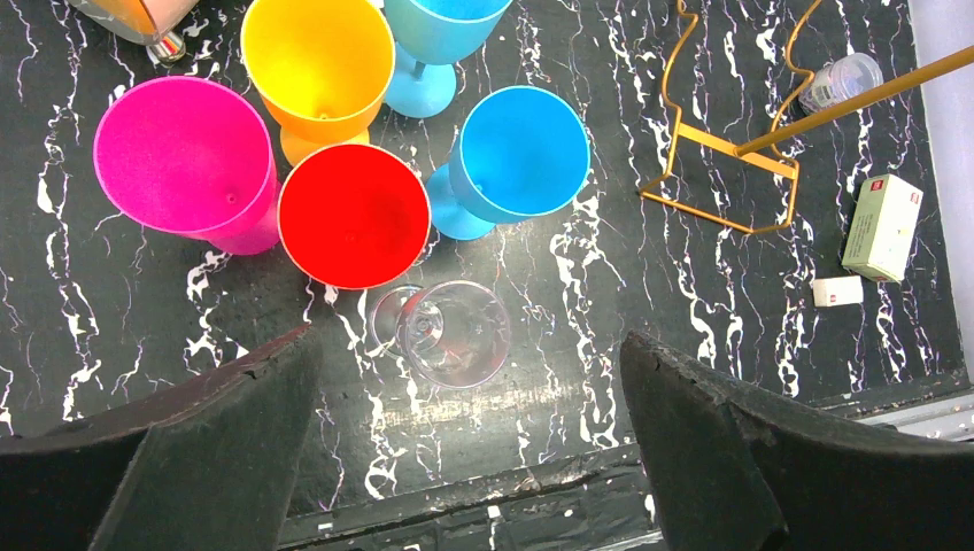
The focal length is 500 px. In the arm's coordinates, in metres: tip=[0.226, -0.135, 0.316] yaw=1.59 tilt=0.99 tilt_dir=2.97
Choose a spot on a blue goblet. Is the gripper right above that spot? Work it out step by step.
Blue goblet: at (512, 177)
Spot straight below the gripper: (382, 327)
Gap right in the image ~ 0.092 m
Gap up in the image ~ 0.118 m
Image right, in the arm's axes = (cos(yaw), sin(yaw)) = (cos(1.59), sin(1.59)) = (-0.019, 1.000)
Image up, in the arm's axes = (-sin(yaw), cos(yaw)) = (-1.000, -0.019)
Move = gap right * image right + gap up * image up = 0.092 * (-0.019, 1.000) + 0.118 * (-1.000, -0.019) = (-0.120, 0.090) m
Target = tip + move = (0.226, -0.135) + (-0.120, 0.090) = (0.106, -0.045) m
Distance to move = sqrt((-0.120)**2 + 0.090**2) = 0.150 m
Lined up (within 0.02 m)? 0.150 >= 0.02, so no
